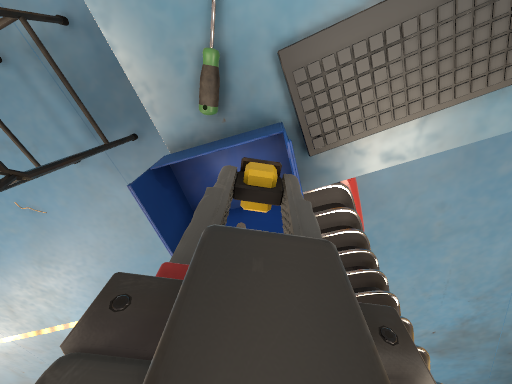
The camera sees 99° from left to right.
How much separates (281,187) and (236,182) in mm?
31

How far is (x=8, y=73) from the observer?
940 millimetres

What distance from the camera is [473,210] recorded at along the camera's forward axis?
118.4cm

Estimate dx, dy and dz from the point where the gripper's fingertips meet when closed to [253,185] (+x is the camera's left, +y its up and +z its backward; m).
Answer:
(0.004, -0.005, 0.023)

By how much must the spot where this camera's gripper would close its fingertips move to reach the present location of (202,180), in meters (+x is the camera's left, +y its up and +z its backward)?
(0.095, 0.011, -0.210)

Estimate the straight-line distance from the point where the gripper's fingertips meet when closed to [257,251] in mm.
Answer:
126

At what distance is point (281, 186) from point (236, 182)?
0.031 metres

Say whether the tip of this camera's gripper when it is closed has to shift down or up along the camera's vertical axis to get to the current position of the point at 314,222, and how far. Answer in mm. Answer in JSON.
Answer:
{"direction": "down", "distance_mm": 25}

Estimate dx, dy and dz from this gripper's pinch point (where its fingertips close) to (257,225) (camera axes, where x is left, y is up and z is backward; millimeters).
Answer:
(0, -61, -170)

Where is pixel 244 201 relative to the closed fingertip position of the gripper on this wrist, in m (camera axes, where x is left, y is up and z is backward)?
(0.010, -0.016, 0.016)

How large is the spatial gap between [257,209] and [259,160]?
3.6 cm

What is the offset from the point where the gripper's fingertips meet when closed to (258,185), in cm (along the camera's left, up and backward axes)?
(0.1, -0.5, 2.3)

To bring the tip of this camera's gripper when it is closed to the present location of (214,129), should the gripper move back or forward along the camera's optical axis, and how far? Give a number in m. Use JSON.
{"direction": "forward", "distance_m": 0.171}

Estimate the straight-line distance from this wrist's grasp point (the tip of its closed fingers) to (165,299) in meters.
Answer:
0.121

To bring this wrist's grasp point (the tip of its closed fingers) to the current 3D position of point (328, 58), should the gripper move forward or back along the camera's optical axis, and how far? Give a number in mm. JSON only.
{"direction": "forward", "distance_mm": 105}

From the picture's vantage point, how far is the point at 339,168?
0.363m

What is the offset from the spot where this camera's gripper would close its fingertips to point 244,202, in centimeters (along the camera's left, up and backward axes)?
(1.0, -1.7, 1.6)

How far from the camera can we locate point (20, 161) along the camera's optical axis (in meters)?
1.136

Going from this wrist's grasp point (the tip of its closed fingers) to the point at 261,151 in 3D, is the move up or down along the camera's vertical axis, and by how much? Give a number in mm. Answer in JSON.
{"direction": "up", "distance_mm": 55}

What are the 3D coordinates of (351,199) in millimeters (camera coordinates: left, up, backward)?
(-376, -30, -863)
